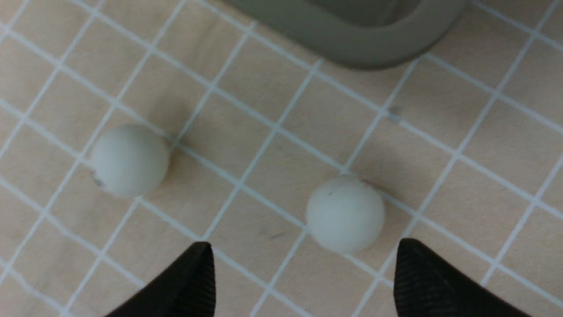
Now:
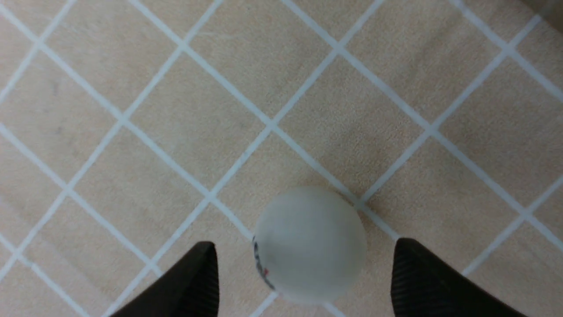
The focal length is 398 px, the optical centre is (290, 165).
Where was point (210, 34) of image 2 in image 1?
[75, 55]
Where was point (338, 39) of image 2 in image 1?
[151, 42]
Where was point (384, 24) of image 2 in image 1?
[175, 30]
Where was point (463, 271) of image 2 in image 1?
[248, 174]
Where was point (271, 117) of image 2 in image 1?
[115, 97]
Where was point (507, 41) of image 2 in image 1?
[247, 26]
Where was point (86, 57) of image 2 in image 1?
[3, 84]
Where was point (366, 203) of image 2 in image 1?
[179, 141]
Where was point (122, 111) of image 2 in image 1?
[23, 112]
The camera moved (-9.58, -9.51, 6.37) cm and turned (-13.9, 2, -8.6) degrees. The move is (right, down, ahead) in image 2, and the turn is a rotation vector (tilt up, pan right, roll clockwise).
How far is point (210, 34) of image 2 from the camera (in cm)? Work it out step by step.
Match in image 1: (75, 55)
Lens distortion: small
Without the rotation = (75, 55) rotated by (13.9, -2, 8.6) degrees = (59, -101)
Disparity in x = 59 - 210 = -151 px
Pixels from centre = 59 - 290 = -231 px
Depth = (focal length · move right - pixels from centre · move ahead) / disparity = (398 · (-9.58) - (-231) · 6.37) / (-151) = (-3812.84 - (-1471.47)) / (-151) = -2341.37 / (-151) = 15.5 cm
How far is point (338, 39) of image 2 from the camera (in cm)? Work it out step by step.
Match in image 1: (151, 42)
Lens distortion: small
Without the rotation = (151, 42) rotated by (13.9, -2, 8.6) degrees = (148, -102)
Disparity in x = 148 - 338 = -190 px
Pixels from centre = 148 - 290 = -142 px
Depth = (focal length · move right - pixels from centre · move ahead) / disparity = (398 · (-9.58) - (-142) · 6.37) / (-190) = (-3812.84 - (-904.54)) / (-190) = -2908.3 / (-190) = 15.3 cm
